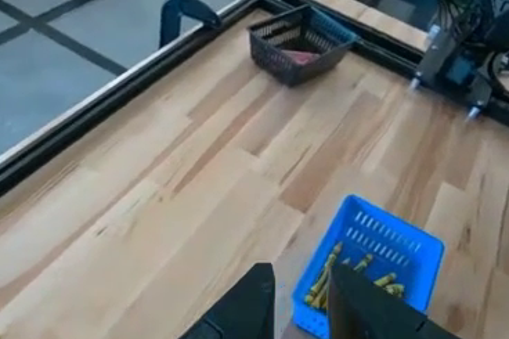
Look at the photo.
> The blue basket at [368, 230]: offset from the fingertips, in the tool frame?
right: 0.105 m, down: 0.136 m, forward: 0.360 m
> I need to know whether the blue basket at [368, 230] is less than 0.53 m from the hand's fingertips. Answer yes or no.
yes
